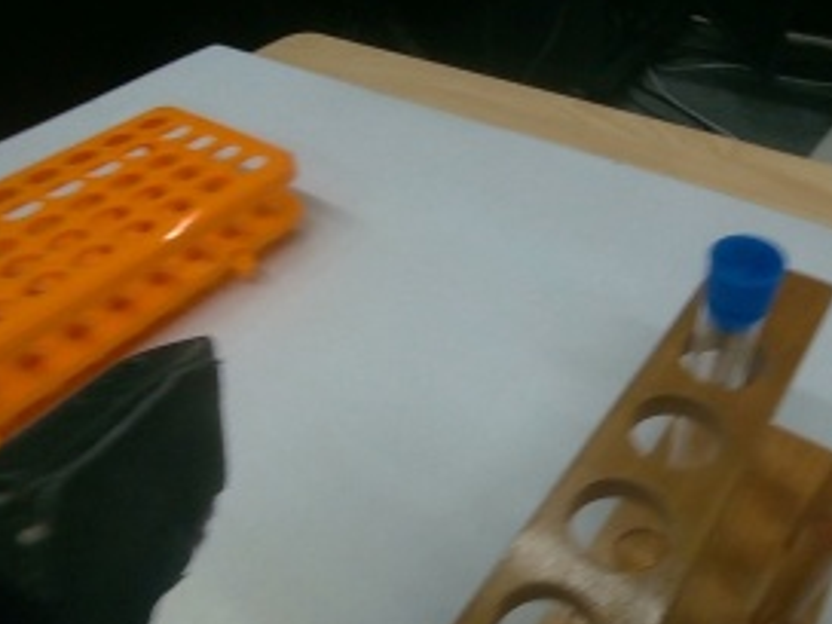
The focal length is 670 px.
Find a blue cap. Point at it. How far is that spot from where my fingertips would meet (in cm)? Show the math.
Where the fingertips would meet: at (525, 365), depth: about 11.2 cm
Blue cap: at (747, 261), depth: about 14.7 cm
Forward = object depth - fingertip depth = 14.7 - 11.2 = 3.5 cm
Right of the fingertips: about 5.2 cm
Down from the fingertips: about -2.1 cm
Straight-line distance = sqrt(forward^2 + right^2 + down^2) = sqrt(3.5^2 + 5.2^2 + (-2.1)^2) = 6.6 cm
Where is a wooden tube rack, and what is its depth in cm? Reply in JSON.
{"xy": [653, 594], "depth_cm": 13.5}
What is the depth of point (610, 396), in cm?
28.0
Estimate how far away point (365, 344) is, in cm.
31.2
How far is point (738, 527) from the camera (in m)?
0.218
